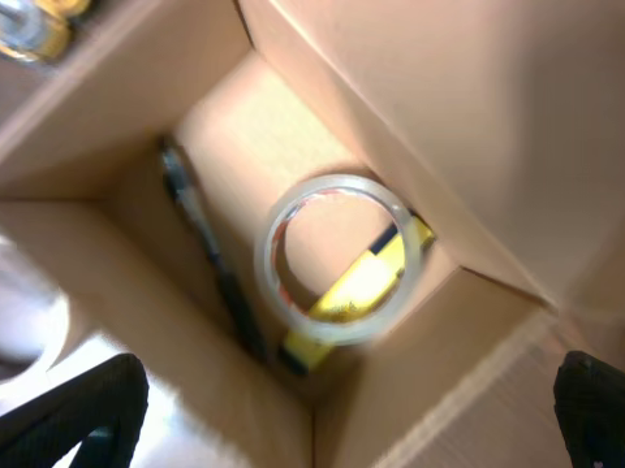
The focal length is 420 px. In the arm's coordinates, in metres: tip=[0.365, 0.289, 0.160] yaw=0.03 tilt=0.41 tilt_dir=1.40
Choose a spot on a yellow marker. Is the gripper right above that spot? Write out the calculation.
Yellow marker: pixel (363, 286)
Where the gripper would land: (324, 282)
Gap right in the picture ≈ 0.022 m
Gap up in the picture ≈ -0.001 m
Picture right, in the arm's axes = (cos(yaw), sin(yaw)) = (cos(0.03), sin(0.03)) = (1.000, 0.030)
Picture up, in the arm's axes = (-sin(yaw), cos(yaw)) = (-0.030, 1.000)
Move = gap right × picture right + gap up × picture up = 0.022 × (1.000, 0.030) + (-0.001) × (-0.030, 1.000) = (0.022, 0.000) m
Goal = tip + move = (0.365, 0.289) + (0.022, 0.000) = (0.387, 0.289) m
Distance to move = √(0.022² + 0.000²) = 0.022 m
Lined up (within 0.02 m)? 0.022 ≥ 0.02, so no
